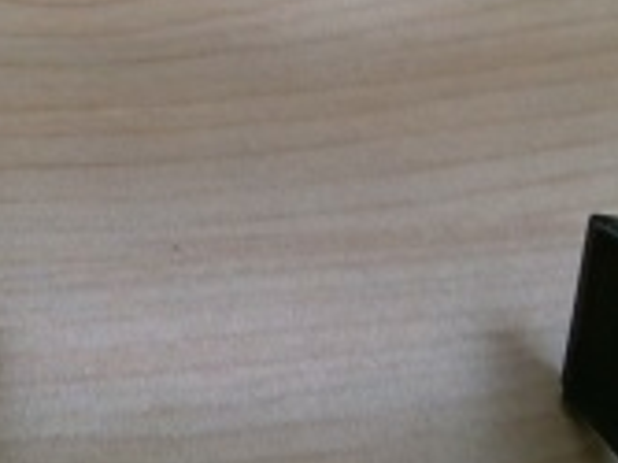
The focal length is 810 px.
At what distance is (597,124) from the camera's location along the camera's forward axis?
129 millimetres

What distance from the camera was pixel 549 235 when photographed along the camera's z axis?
4.69 inches

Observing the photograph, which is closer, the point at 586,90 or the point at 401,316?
the point at 401,316

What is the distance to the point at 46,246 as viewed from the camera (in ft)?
0.352

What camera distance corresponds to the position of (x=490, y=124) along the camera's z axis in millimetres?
127

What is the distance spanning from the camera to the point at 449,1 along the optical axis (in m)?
0.137

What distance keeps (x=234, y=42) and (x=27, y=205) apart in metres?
0.042

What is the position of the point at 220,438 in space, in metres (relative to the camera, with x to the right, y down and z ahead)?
(-0.011, 0.026, 0.100)

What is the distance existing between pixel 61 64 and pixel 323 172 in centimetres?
4.4

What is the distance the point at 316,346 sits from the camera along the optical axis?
10.7 cm

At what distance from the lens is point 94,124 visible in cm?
11.7

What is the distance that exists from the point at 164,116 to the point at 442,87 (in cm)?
4.3

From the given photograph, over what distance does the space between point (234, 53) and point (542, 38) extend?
50 mm

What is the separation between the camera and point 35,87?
11.8 cm

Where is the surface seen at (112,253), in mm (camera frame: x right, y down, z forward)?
(-27, 3, 108)

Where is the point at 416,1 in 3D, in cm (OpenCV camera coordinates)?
(1.7, -3.8, 13.6)

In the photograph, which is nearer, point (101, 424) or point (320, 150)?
point (101, 424)

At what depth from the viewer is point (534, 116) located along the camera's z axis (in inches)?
5.06

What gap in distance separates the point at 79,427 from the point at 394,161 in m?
0.059
